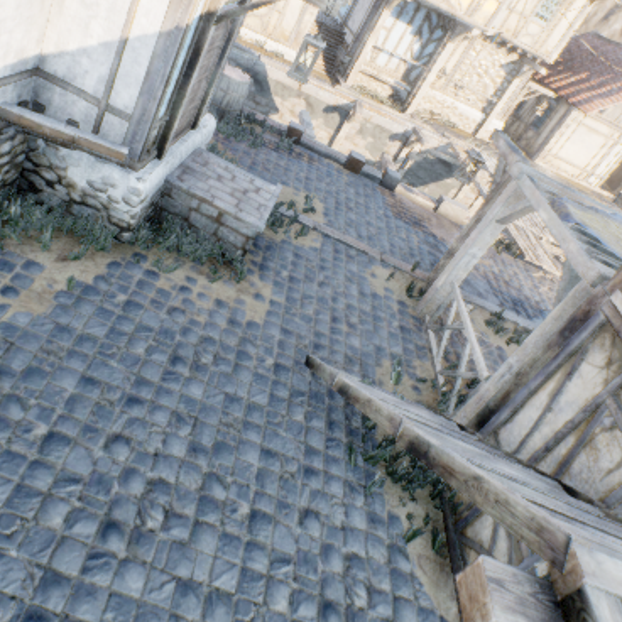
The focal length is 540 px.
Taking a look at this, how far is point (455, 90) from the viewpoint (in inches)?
875

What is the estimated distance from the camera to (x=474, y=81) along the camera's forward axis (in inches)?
870

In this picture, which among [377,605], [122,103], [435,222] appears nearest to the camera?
[377,605]

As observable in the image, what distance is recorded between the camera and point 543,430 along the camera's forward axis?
5627 mm

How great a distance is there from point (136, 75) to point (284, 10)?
14.2 m

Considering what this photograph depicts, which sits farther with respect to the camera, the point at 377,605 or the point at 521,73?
the point at 521,73

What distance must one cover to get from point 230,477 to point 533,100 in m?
26.3

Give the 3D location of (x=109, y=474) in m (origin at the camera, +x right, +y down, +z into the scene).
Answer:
(-1.80, 1.40, 5.02)

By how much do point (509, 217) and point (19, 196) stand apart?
22.7ft

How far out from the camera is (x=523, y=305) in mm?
12017

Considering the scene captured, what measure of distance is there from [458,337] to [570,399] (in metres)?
4.26

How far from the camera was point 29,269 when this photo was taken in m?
6.16

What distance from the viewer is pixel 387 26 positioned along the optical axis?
1873cm

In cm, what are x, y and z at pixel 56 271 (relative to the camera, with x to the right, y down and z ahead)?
(-305, -50, 634)

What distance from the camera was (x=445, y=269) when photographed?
923 centimetres

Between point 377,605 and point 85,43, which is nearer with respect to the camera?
point 377,605

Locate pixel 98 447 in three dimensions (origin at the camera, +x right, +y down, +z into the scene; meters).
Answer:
(-1.95, 1.20, 5.14)

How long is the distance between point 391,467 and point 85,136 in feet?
17.1

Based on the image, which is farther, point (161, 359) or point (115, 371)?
point (161, 359)

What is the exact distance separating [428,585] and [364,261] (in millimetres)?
5570

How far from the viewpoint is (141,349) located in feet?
20.2

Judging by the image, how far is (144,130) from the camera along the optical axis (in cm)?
645

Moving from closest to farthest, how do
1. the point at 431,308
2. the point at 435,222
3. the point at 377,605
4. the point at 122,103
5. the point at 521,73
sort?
1. the point at 377,605
2. the point at 122,103
3. the point at 431,308
4. the point at 435,222
5. the point at 521,73
